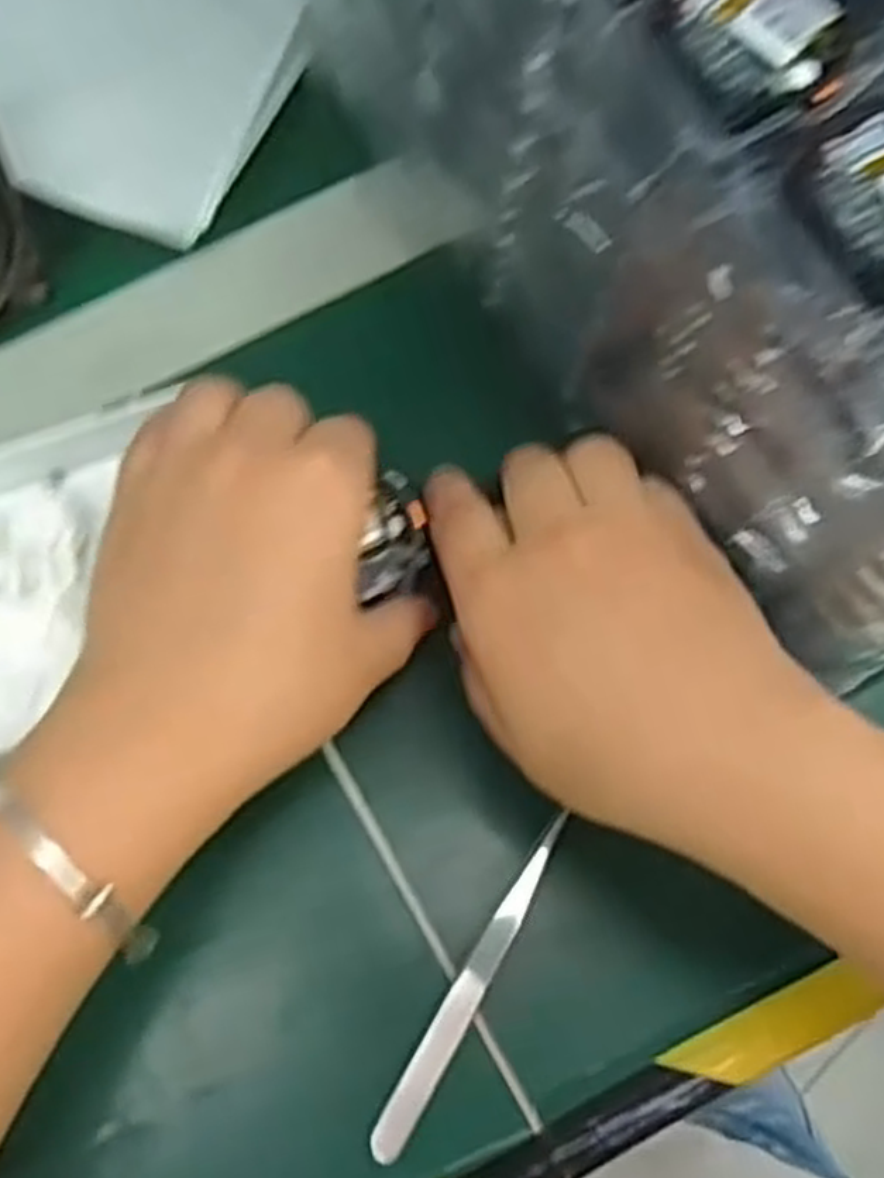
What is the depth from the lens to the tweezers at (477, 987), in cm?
33.9
